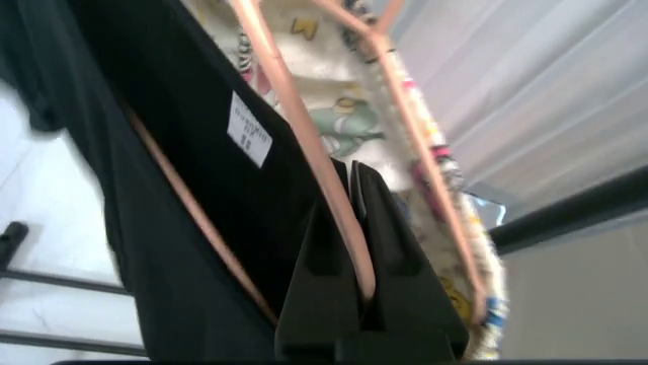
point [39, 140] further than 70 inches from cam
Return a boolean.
false
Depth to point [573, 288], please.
It's 110.2 centimeters away.
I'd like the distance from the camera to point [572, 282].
I'd estimate 110.7 centimeters.
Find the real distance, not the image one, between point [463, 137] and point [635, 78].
Looks like 53.0 centimeters.
